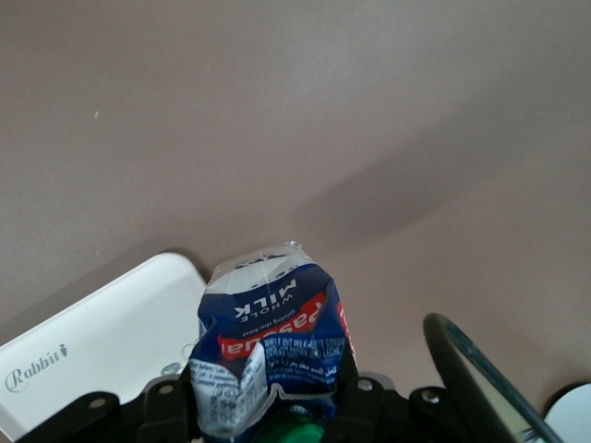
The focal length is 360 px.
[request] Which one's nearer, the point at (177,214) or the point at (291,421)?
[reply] The point at (291,421).
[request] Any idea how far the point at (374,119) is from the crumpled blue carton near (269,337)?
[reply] Roughly 372 millimeters.
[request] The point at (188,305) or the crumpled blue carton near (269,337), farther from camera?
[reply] The point at (188,305).
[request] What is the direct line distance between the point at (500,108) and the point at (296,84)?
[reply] Roughly 261 millimeters.
